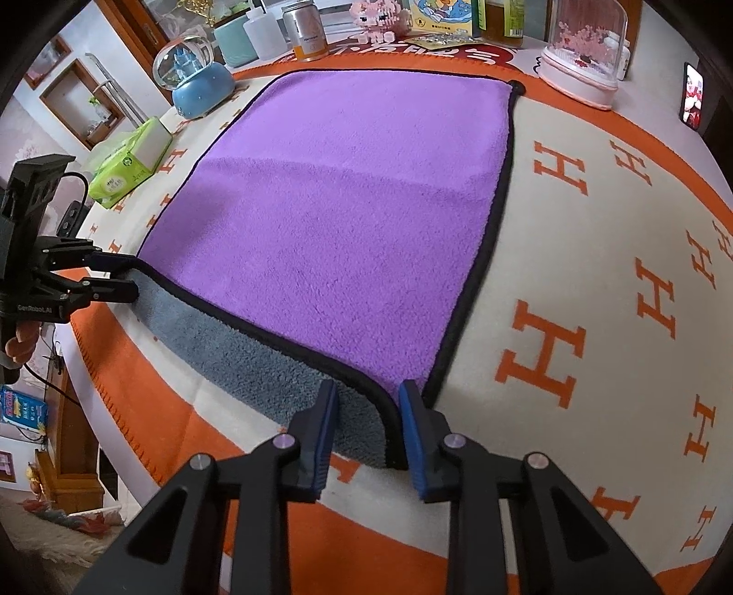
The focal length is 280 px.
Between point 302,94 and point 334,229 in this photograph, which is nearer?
point 334,229

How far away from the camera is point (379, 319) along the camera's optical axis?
0.141 m

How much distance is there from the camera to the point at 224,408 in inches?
5.74

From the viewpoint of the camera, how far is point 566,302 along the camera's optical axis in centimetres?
12.8

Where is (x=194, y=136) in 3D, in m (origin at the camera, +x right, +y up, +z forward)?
(-0.240, 0.247, 0.274)

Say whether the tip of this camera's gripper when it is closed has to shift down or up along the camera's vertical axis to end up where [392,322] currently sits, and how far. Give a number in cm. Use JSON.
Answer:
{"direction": "up", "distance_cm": 3.2}

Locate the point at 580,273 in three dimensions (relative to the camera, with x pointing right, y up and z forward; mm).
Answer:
(126, 24, 130)

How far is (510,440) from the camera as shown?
0.373ft

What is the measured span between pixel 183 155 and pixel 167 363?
274 mm

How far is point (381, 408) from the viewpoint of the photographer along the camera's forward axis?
108mm

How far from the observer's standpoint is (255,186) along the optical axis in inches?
7.57

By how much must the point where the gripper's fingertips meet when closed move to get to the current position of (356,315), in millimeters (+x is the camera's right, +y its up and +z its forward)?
(-7, 36, 15)

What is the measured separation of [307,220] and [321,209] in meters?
0.012

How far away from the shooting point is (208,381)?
15.3cm

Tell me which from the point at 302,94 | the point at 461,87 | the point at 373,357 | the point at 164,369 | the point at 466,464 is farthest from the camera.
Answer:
the point at 302,94

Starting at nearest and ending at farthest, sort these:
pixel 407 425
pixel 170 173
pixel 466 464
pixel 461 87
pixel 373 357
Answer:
pixel 466 464
pixel 407 425
pixel 373 357
pixel 461 87
pixel 170 173

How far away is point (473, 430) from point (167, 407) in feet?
0.641

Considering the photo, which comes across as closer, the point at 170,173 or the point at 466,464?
the point at 466,464

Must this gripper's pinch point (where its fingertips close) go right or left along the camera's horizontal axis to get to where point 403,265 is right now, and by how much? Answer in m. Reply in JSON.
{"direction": "right", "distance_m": 0.018}

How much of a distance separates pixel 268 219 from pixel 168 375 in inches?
5.25

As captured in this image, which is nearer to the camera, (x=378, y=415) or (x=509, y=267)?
(x=378, y=415)

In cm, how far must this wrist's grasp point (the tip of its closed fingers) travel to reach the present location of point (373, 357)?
1.7

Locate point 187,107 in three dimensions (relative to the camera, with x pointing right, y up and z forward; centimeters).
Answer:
(-26.7, 30.8, 26.3)

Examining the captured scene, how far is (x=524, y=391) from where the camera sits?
120mm

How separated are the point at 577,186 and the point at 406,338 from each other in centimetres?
17.2

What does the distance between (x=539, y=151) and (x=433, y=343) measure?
0.584 feet

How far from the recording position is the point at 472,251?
14.3cm
